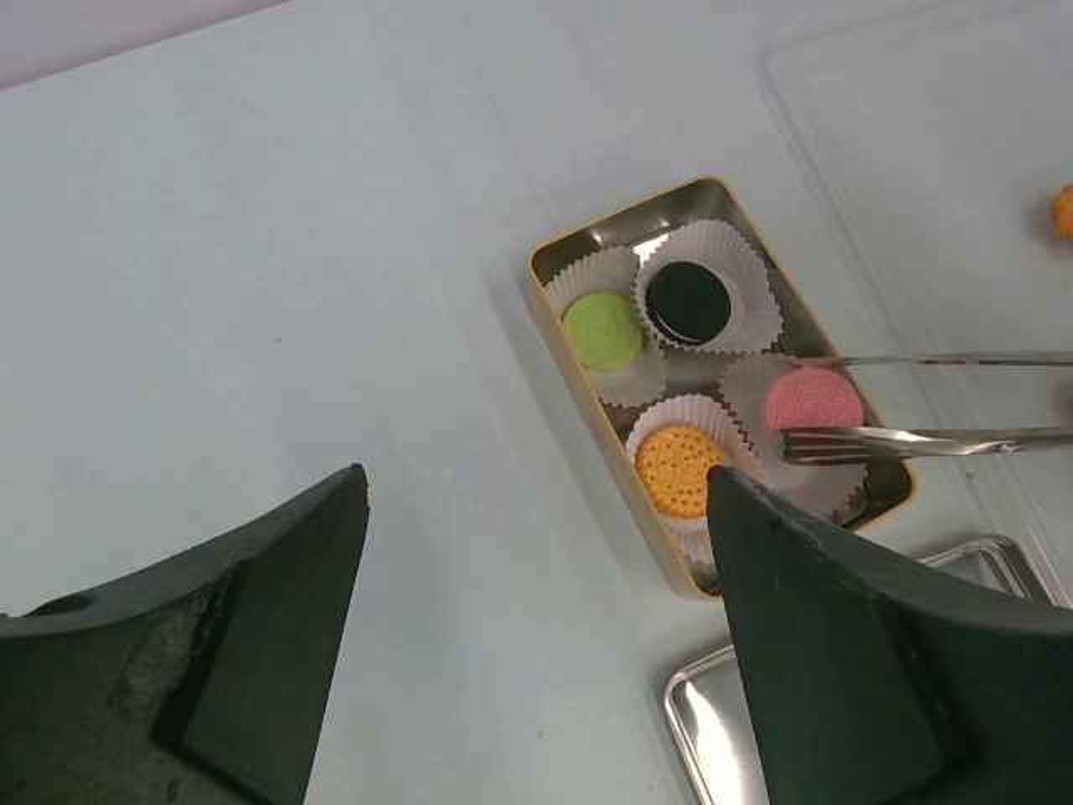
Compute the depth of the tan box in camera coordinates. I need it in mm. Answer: 345 millimeters
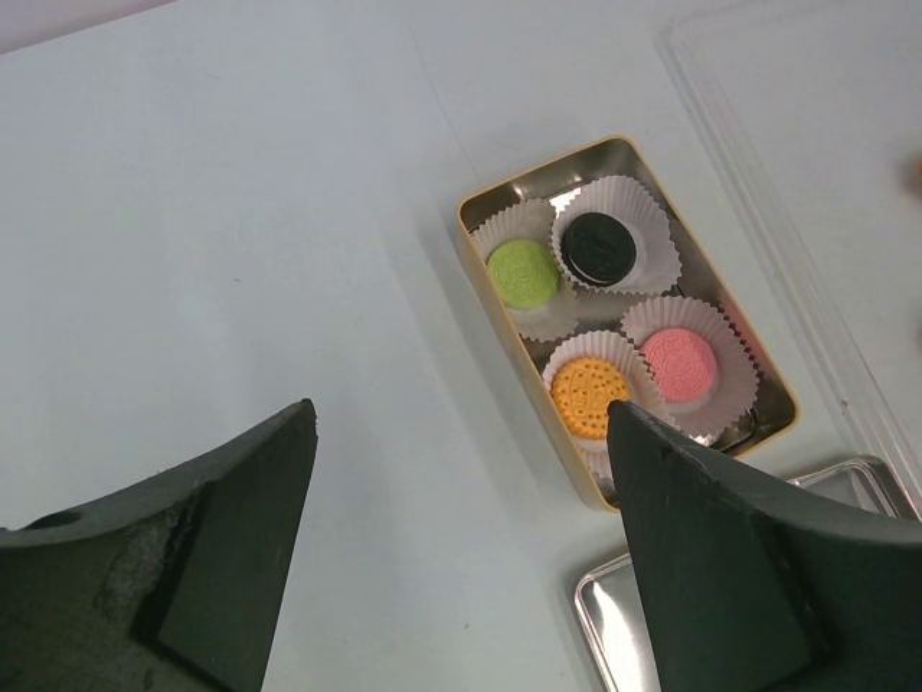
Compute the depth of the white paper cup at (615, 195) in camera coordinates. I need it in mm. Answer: 344 millimeters
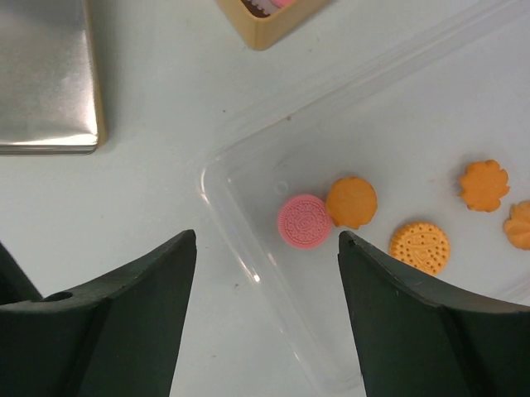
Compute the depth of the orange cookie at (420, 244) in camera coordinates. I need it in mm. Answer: 265 millimeters
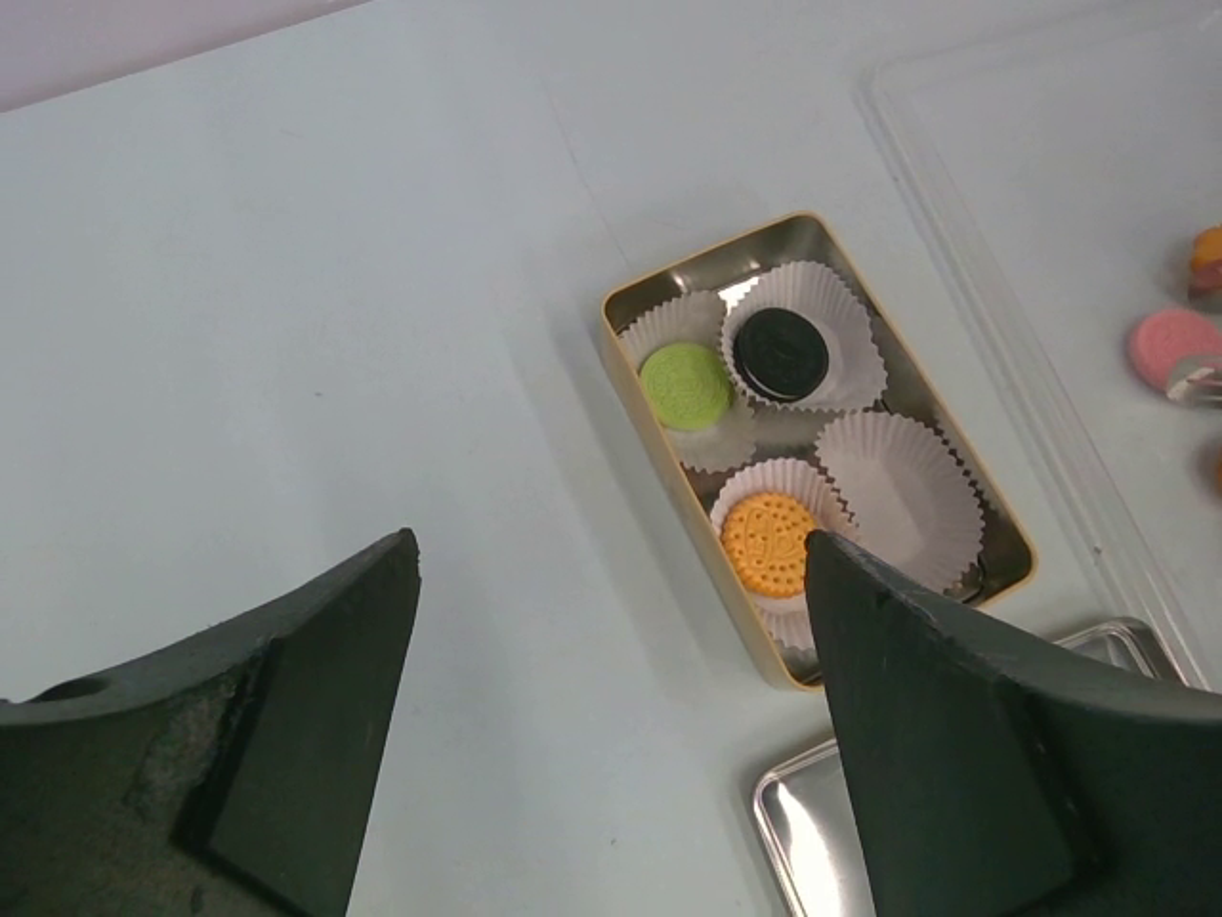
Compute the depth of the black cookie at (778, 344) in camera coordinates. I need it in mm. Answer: 354 millimeters
